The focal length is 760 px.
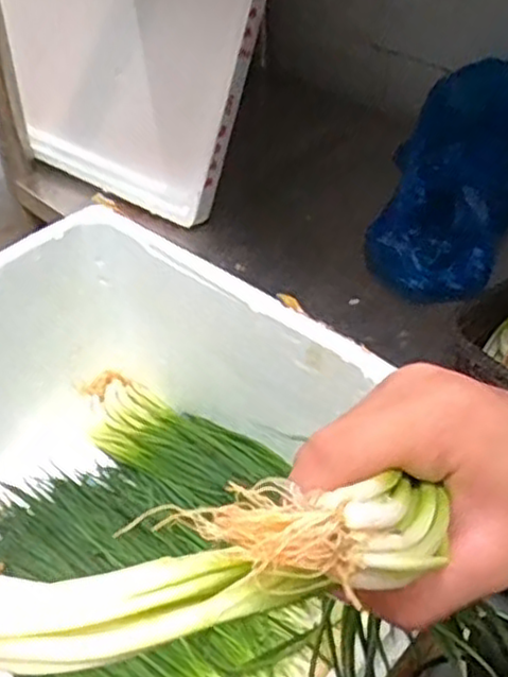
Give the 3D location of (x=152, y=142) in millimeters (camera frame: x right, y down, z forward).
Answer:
(-144, -277, 1081)

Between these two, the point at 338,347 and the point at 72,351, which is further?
the point at 72,351

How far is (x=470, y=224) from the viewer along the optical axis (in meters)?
1.032

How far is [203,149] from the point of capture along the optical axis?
1.027 meters

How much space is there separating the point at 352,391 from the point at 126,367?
39.3 cm

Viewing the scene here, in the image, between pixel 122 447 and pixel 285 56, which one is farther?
pixel 285 56

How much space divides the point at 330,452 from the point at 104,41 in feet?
3.170

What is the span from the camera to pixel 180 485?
0.900 m

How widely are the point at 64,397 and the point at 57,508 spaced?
0.477 feet

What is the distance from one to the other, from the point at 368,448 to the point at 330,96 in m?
1.156

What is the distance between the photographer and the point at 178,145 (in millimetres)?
1053

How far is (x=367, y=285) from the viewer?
97.6 centimetres

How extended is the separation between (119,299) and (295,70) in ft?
1.949

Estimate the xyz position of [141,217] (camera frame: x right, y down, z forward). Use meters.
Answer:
(-0.160, -0.173, 1.086)

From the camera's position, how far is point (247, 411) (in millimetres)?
890

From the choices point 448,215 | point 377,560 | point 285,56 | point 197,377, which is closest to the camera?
point 377,560

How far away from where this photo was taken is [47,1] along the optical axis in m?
1.059

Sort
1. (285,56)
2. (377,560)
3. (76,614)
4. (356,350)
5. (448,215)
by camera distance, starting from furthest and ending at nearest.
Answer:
(285,56)
(448,215)
(356,350)
(76,614)
(377,560)

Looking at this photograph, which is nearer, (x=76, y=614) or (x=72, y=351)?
(x=76, y=614)

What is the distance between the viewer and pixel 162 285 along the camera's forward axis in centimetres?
85.9

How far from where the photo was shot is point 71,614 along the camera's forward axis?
228 millimetres

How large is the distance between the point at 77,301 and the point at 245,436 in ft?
0.863

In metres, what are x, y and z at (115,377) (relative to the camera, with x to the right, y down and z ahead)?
(-0.190, 0.053, 1.041)
